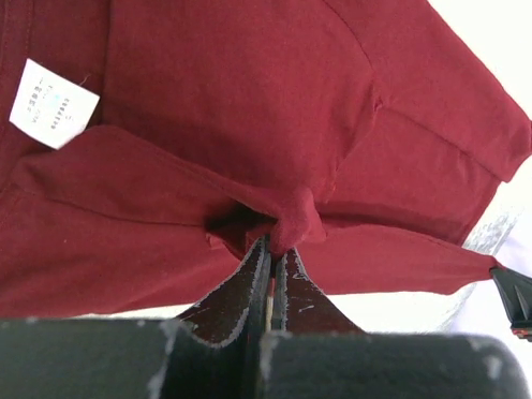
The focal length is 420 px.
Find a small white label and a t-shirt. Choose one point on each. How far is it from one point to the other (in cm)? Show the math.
Small white label: at (54, 108), depth ≈ 19.1 cm
T-shirt: at (290, 98), depth ≈ 28.0 cm
Gap across the image ≈ 11.0 cm
Depth gap = 28.0 − 19.1 = 8.9 cm
Straight-line distance = √(gap across the image² + depth gap²) = √(11.0² + 8.9²) = 14.1 cm
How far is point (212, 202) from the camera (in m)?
0.27
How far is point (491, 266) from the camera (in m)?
0.58
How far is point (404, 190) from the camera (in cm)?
44.3
